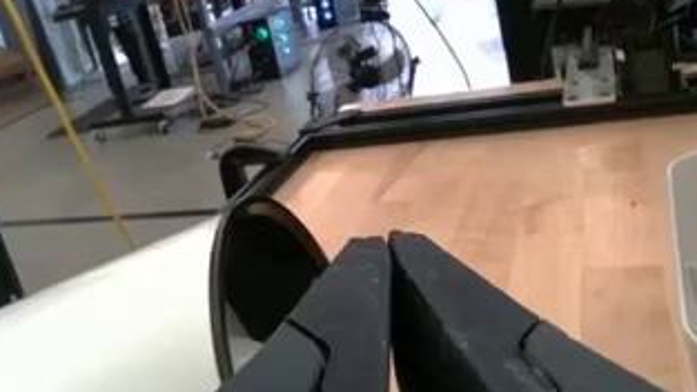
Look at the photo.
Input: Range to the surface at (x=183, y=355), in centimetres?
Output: ~16.8 cm
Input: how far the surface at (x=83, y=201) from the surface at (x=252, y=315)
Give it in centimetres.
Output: ~350.3 cm
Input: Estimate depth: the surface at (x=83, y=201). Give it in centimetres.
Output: ~351.1 cm
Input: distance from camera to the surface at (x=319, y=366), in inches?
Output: ~2.7 in
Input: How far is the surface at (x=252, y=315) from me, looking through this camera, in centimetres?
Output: ~24.8 cm
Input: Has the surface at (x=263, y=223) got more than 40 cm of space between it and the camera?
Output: no
